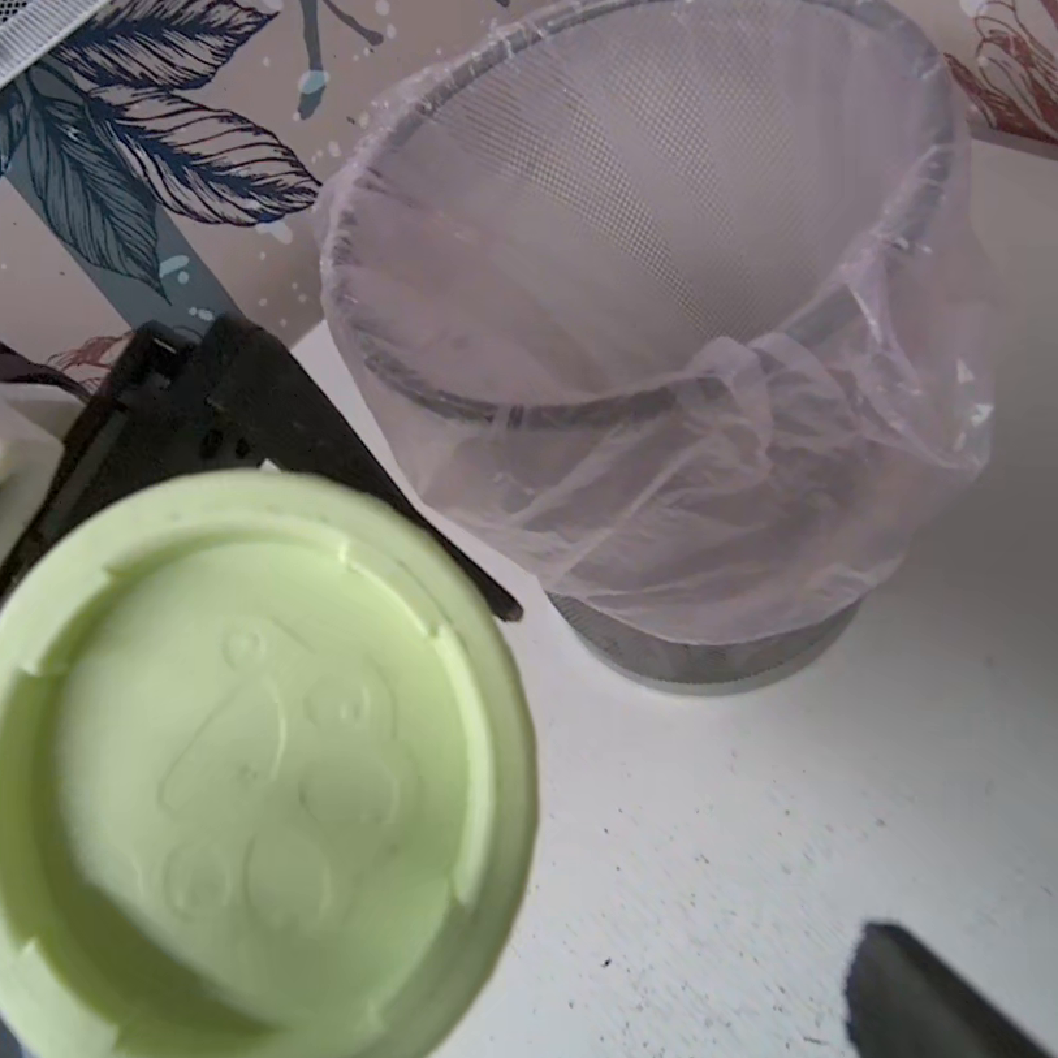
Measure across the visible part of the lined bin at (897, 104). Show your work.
Actual span ≈ 28.5 cm
Opposite edges: (541, 11), (852, 618)
Span in pixels = √((852 − 541)² + (618 − 11)²) = 682 px
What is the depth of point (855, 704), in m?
0.454
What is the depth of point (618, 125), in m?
0.440
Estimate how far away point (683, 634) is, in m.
0.353
